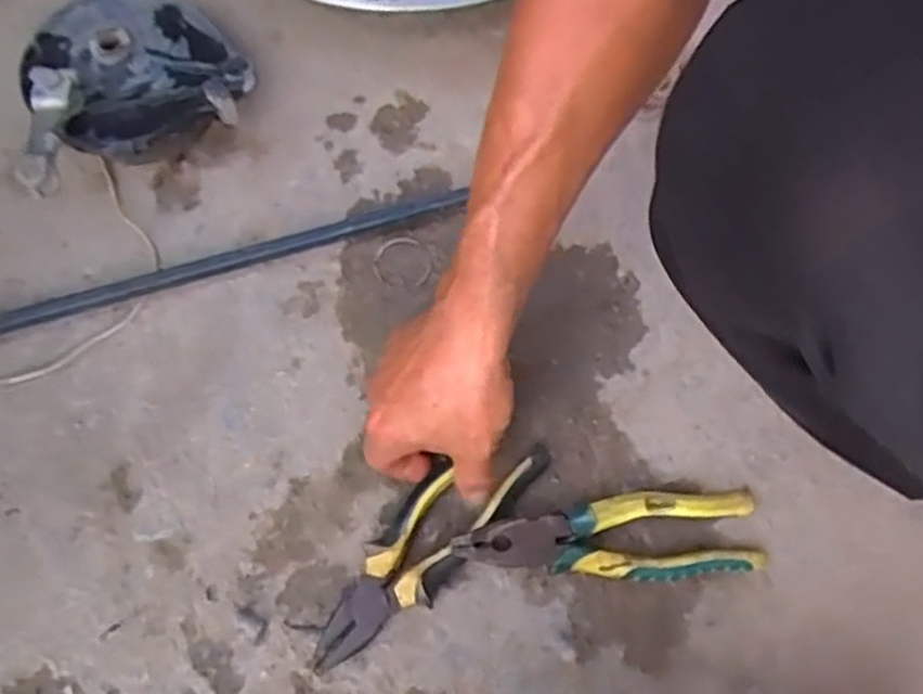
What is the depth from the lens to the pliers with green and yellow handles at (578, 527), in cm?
49.8
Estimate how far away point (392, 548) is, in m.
0.490
